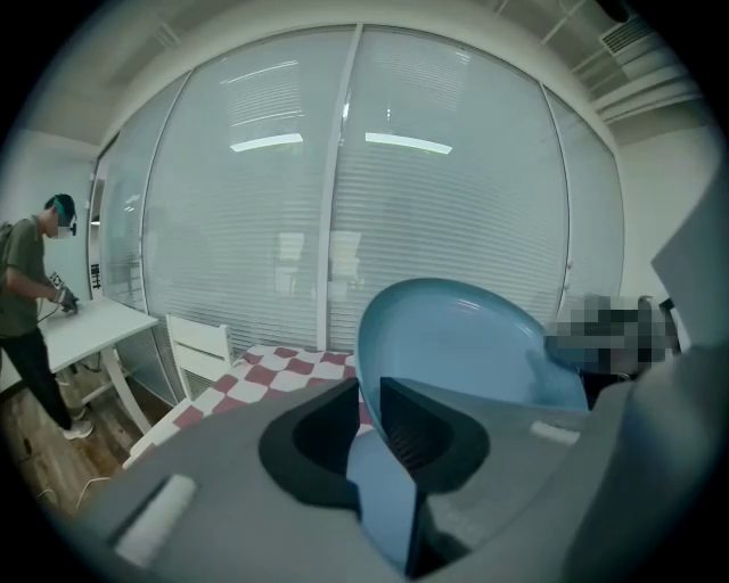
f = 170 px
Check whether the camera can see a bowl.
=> Yes.
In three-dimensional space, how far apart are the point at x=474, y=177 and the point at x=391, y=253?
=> 40.3 centimetres.
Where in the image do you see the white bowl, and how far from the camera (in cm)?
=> I can't tell, because I don't see any white bowl.
